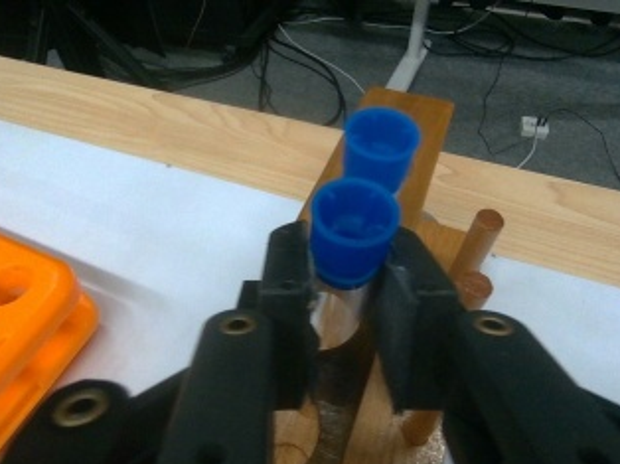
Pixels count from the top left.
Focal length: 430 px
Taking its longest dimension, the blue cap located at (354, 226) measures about twenty millimetres.
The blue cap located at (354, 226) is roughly fourteen millimetres across.
